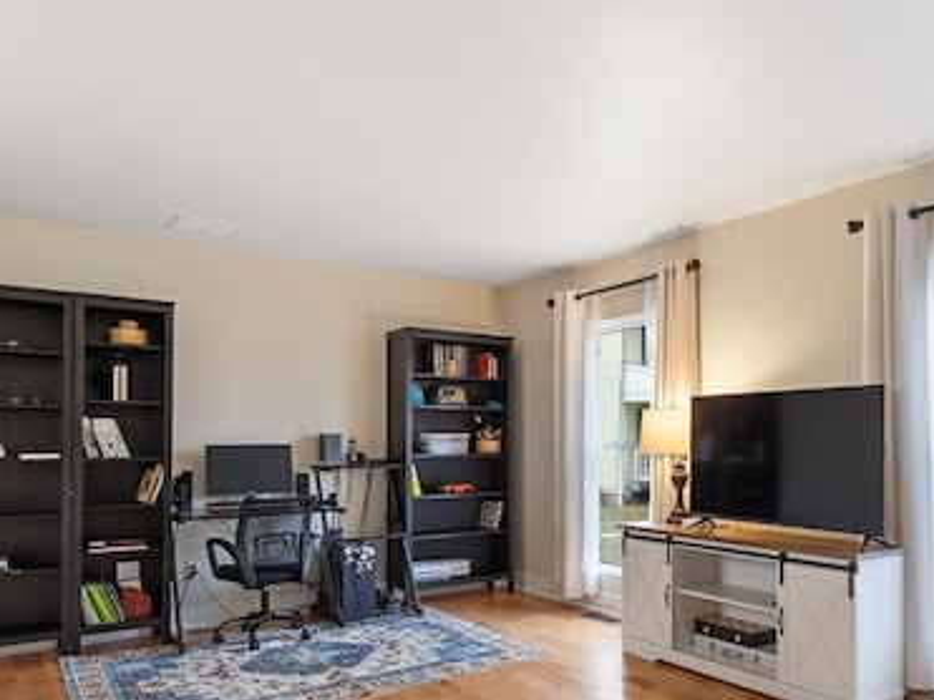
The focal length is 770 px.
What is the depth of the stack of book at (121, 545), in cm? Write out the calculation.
Edges: (85, 547), (149, 544)
Physical size ≈ 38.3 cm
Apparent size = √((149 - 85)² + (547 - 544)²) = 64 px
Distance from the camera = focal length × physical size / apparent size = 770 × 38.3 / 64 = 460.8 cm
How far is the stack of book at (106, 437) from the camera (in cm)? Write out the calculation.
Edges: (82, 417), (130, 458)
Physical size ≈ 36.9 cm
Apparent size = √((130 - 82)² + (458 - 417)²) = 63 px
Distance from the camera = focal length × physical size / apparent size = 770 × 36.9 / 63 = 451.0 cm
